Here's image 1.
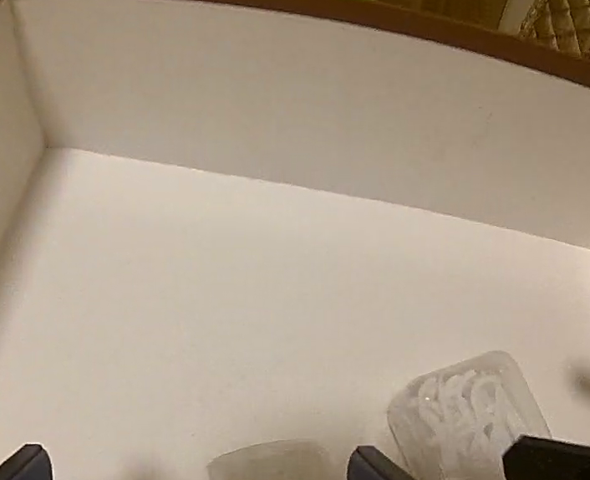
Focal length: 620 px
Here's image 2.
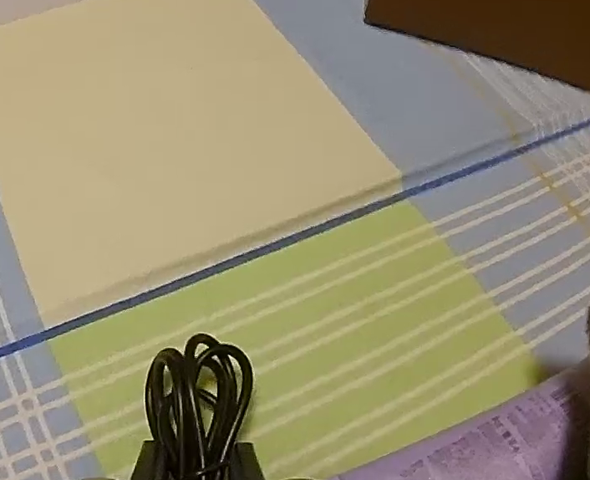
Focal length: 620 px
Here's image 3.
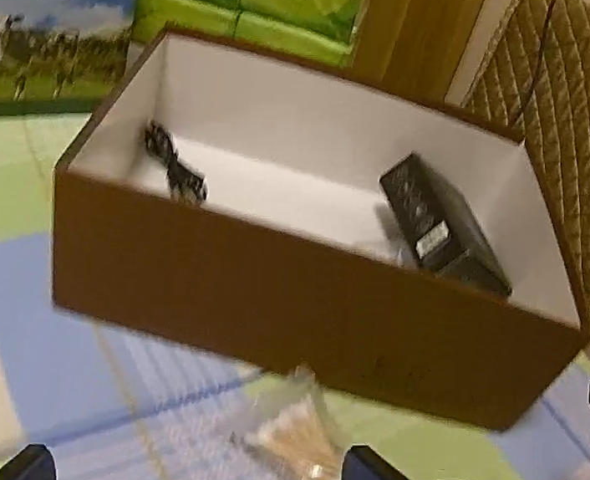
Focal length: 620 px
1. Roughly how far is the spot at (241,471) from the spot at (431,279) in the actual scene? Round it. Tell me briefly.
16 cm
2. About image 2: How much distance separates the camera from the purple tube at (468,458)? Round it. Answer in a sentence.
The depth is 16 cm.
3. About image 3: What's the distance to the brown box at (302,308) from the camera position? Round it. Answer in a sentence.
Its depth is about 37 cm.
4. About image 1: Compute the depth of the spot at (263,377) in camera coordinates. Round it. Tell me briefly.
Depth: 26 cm.
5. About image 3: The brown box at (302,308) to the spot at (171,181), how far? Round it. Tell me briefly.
Best guess: 20 cm.
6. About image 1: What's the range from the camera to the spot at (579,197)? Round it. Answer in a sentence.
I'd estimate 30 cm.
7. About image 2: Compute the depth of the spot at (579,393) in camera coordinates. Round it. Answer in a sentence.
The spot at (579,393) sits about 17 cm away.
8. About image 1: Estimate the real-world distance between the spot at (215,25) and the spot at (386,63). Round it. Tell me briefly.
7 cm
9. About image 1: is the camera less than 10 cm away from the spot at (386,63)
No
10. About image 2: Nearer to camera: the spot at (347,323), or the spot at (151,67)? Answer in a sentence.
Pretty sure it's the spot at (347,323).
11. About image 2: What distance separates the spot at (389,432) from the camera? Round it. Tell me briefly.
18 cm.
